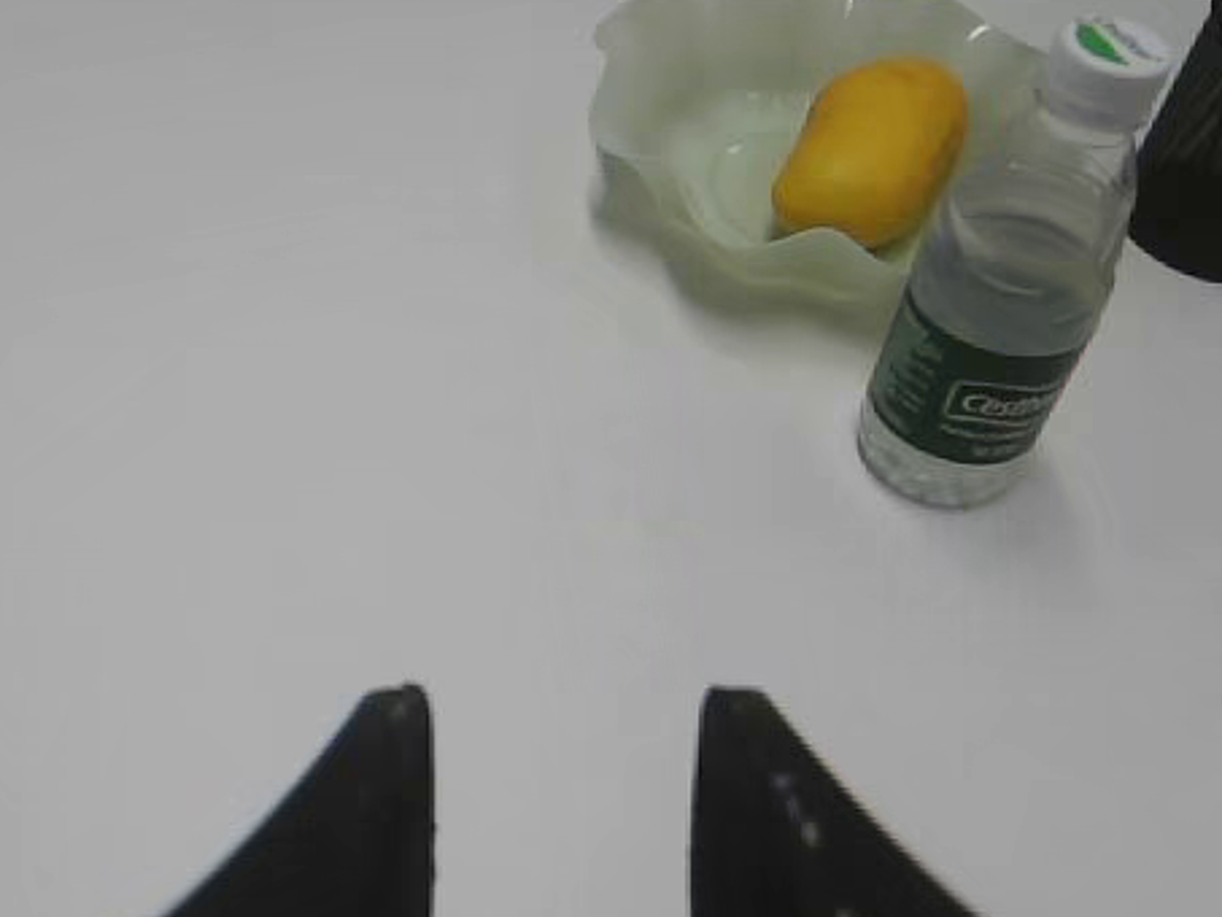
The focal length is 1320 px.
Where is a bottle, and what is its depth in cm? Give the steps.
Pixel: (1007, 289)
Opposite edges: (917, 500), (1123, 19)
Size in the image = √((1123 - 917)² + (500 - 19)²) = 523 px
Physical size ≈ 17.2 cm
Distance from the camera = focal length × physical size / size in the image = 1320 × 17.2 / 523 = 43.4 cm
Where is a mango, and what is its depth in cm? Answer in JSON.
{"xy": [869, 165], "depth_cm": 53.3}
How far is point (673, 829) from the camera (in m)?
0.38
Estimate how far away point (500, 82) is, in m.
0.63
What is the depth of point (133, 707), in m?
0.39
